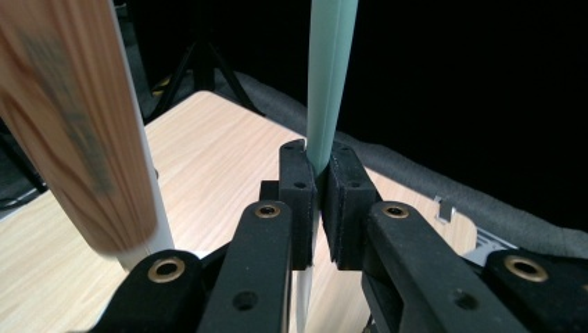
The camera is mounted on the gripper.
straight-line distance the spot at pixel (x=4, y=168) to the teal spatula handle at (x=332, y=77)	1562 millimeters.
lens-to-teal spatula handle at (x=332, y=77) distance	76 millimeters.
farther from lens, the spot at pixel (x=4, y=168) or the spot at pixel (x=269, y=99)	The spot at pixel (x=269, y=99).
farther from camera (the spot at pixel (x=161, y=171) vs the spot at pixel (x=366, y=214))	The spot at pixel (x=161, y=171).
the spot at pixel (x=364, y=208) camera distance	83 millimeters.
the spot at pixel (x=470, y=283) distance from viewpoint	53 millimeters.
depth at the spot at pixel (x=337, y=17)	66 millimeters.
